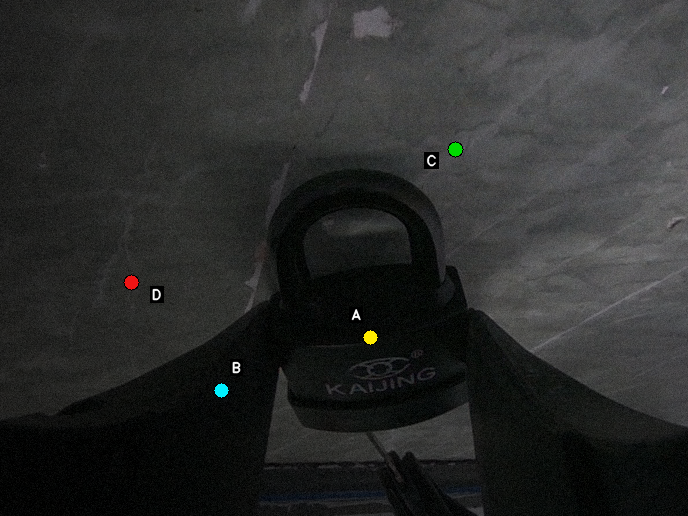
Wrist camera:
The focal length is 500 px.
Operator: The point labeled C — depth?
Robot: 11.5cm
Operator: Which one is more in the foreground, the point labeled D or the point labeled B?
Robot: the point labeled B
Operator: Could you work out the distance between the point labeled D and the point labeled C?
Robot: 9.7cm
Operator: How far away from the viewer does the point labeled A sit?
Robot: 12.6cm
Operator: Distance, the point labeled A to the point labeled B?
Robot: 4.3cm
